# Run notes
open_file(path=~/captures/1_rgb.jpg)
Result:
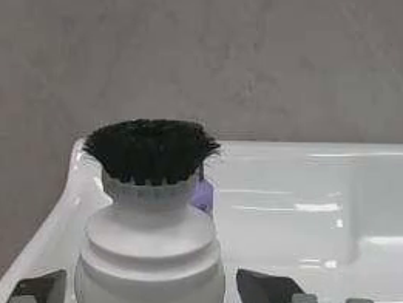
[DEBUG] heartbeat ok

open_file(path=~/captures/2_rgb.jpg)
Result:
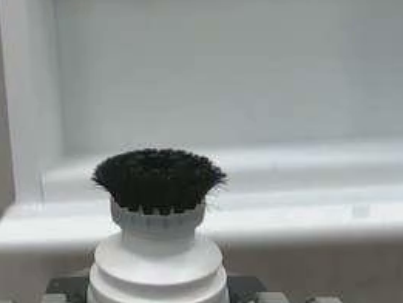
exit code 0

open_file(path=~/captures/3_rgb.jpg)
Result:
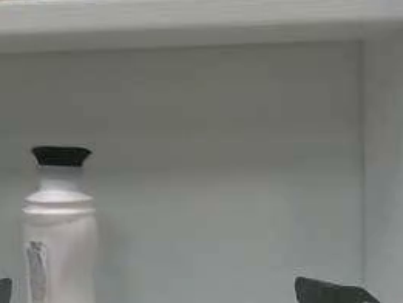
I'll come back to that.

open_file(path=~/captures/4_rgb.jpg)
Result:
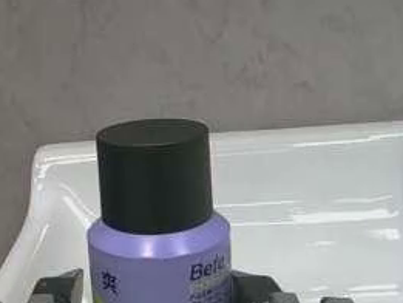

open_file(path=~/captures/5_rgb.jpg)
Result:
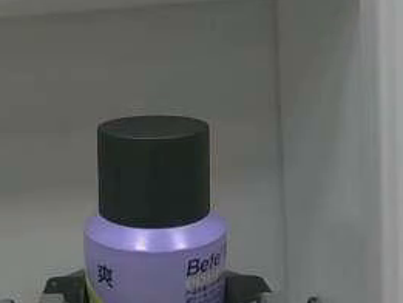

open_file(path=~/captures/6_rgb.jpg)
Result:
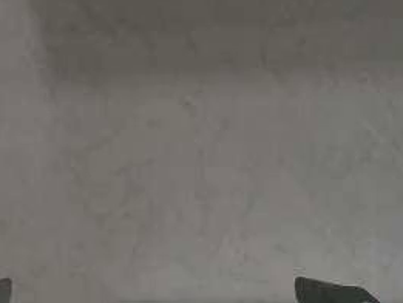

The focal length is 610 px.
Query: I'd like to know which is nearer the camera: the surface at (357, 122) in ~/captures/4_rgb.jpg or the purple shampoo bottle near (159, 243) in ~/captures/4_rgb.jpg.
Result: The purple shampoo bottle near (159, 243) in ~/captures/4_rgb.jpg
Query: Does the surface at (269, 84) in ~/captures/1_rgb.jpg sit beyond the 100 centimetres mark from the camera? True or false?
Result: False
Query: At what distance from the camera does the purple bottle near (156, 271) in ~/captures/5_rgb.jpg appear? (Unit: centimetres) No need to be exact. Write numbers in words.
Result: Eighteen centimetres
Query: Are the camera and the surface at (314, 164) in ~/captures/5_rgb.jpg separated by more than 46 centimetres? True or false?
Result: False
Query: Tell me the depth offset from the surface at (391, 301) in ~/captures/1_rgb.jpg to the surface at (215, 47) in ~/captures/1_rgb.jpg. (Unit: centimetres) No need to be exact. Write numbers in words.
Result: Eight centimetres
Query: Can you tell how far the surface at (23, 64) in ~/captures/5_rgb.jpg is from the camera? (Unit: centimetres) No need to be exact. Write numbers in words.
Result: Twenty-seven centimetres
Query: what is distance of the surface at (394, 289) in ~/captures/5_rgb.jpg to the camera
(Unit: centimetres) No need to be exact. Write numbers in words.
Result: Nineteen centimetres
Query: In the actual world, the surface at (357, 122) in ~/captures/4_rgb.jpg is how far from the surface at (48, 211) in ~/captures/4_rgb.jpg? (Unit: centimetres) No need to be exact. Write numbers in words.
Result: Nineteen centimetres
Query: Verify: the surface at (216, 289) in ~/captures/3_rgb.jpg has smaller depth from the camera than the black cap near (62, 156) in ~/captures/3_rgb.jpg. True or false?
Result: False
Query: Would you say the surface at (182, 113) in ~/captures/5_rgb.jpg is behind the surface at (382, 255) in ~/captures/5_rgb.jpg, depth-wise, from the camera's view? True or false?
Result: True
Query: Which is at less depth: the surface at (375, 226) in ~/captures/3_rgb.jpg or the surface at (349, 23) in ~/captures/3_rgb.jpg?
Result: The surface at (349, 23) in ~/captures/3_rgb.jpg
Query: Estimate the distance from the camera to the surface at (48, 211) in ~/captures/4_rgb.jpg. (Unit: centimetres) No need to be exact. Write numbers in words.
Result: Thirty-three centimetres
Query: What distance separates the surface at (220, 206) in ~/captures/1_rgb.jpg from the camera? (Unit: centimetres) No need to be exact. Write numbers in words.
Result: Forty-six centimetres
